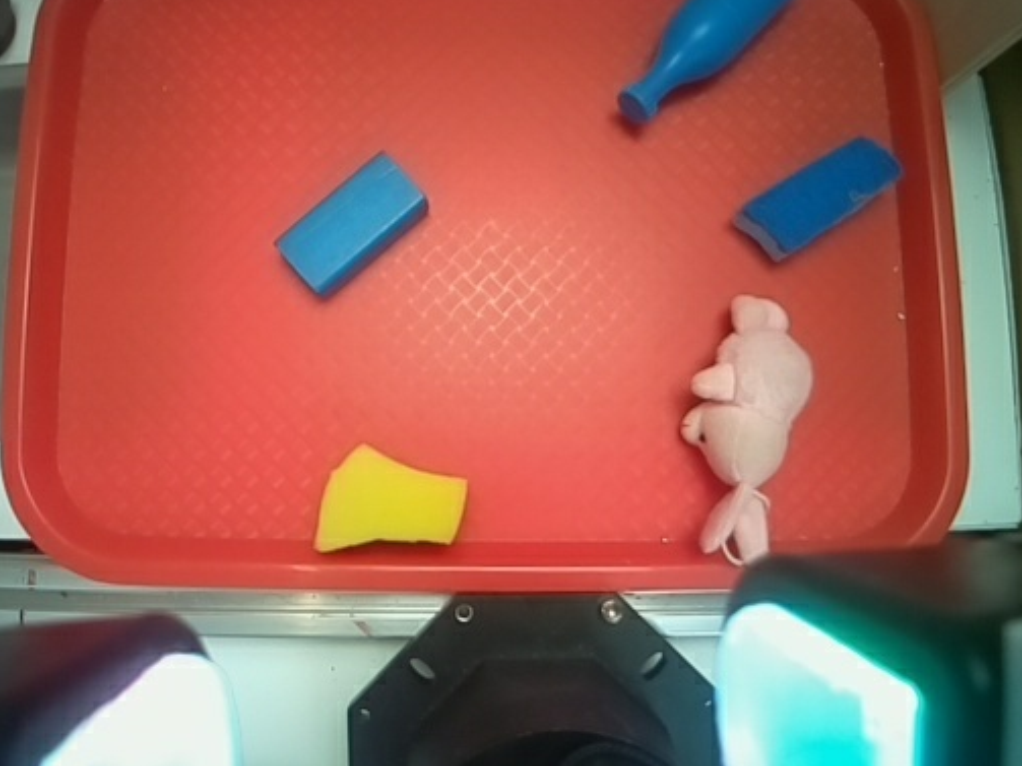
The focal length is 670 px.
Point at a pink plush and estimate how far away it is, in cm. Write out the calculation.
Location: (750, 411)
Edges: (707, 553), (773, 304)
Apparent size = sqrt((773 - 707)**2 + (553 - 304)**2) = 258 px
True size ~ 10.8 cm
Depth = focal length * true size / apparent size = 670 * 10.8 / 258 = 28.0 cm
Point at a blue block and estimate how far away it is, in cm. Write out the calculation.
Location: (350, 224)
Edges: (296, 274), (409, 178)
Apparent size = sqrt((409 - 296)**2 + (274 - 178)**2) = 148 px
True size ~ 6.3 cm
Depth = focal length * true size / apparent size = 670 * 6.3 / 148 = 28.5 cm
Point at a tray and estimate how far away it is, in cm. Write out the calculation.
Location: (478, 553)
Edges: (13, 257), (953, 257)
Apparent size = 953 - 13 = 940 px
True size ~ 41.4 cm
Depth = focal length * true size / apparent size = 670 * 41.4 / 940 = 29.5 cm
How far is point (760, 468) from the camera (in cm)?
26.2
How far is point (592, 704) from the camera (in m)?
0.215
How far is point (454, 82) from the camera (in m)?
0.301
